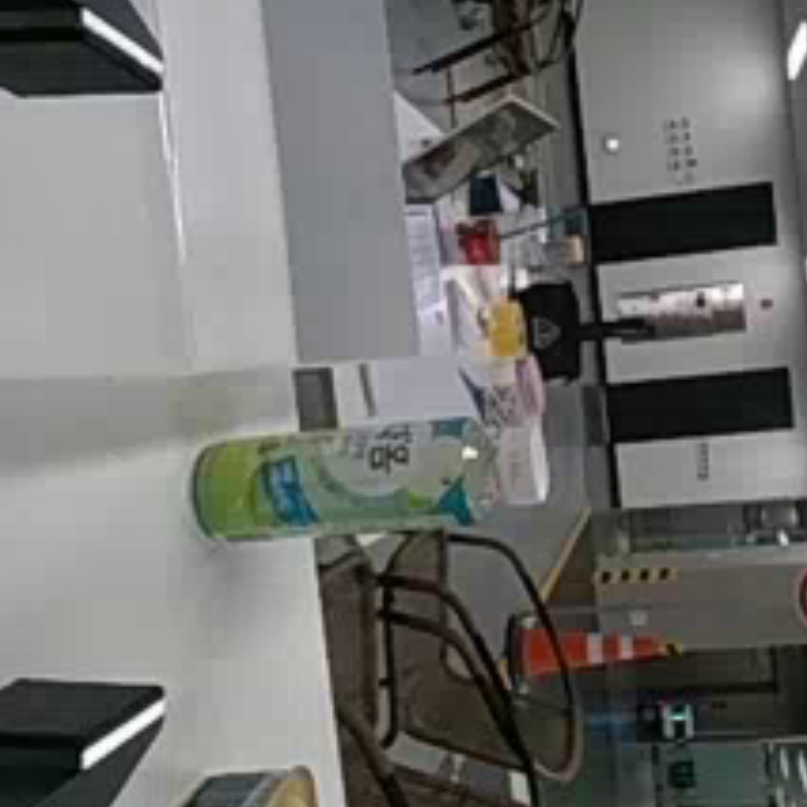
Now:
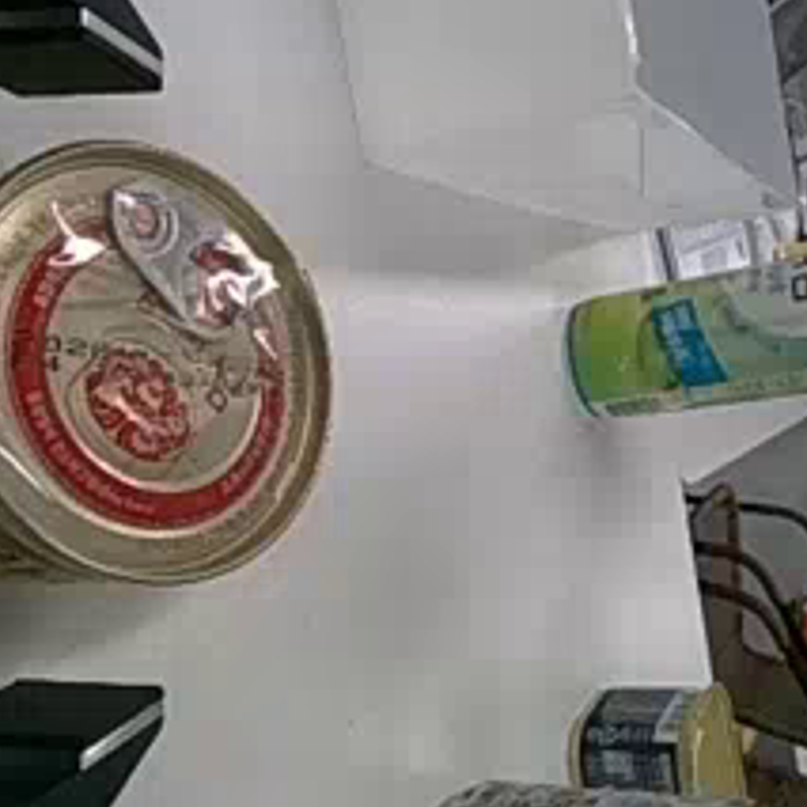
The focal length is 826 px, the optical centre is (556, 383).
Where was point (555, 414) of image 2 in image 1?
[181, 545]
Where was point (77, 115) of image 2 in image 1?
out of view
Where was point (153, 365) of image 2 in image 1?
out of view
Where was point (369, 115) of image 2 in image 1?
out of view
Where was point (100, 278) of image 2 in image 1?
out of view
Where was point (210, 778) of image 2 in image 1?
out of view
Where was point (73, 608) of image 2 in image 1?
out of view
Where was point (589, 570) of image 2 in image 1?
[202, 675]
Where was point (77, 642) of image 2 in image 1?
out of view
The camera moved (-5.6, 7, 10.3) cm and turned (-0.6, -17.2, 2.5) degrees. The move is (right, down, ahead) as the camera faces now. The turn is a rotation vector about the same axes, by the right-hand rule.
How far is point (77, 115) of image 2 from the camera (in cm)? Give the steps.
Match in image 1: out of view, so can't triangulate
Depth ~ 16.4 cm
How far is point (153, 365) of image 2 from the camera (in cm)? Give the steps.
Match in image 1: out of view, so can't triangulate
Depth ~ 13.9 cm
